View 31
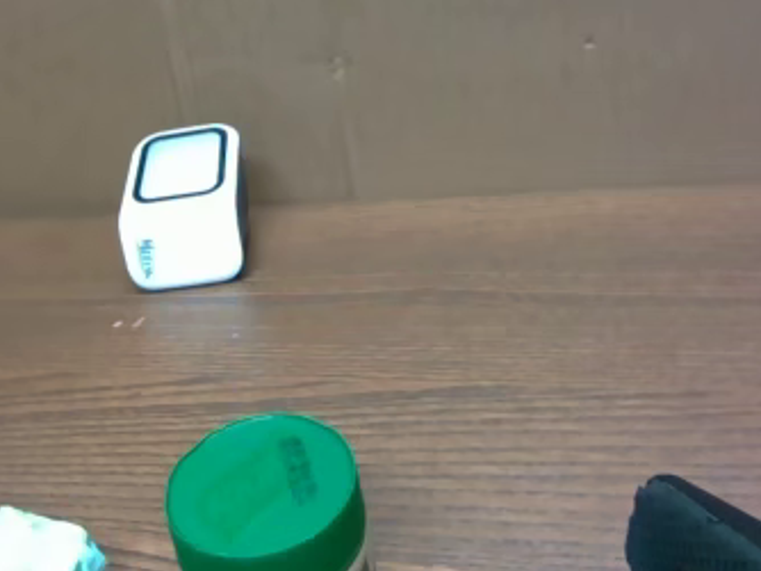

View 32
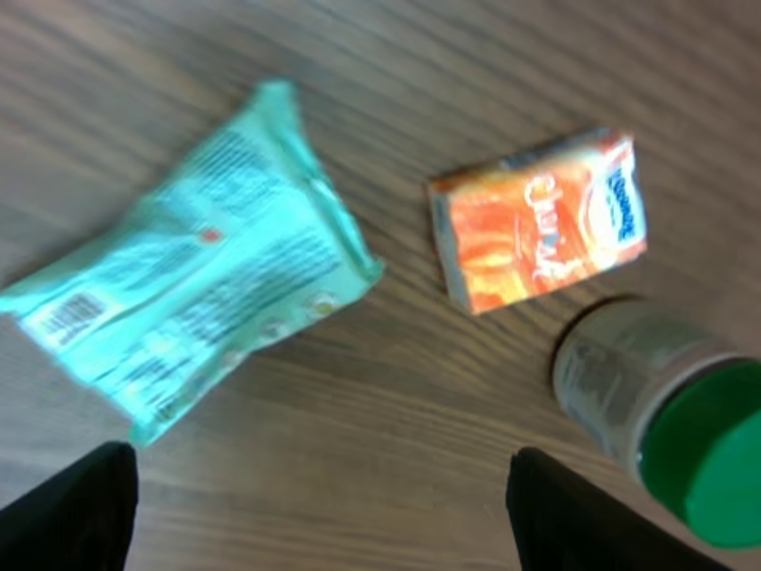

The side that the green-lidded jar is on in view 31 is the left.
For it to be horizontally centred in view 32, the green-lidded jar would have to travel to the left.
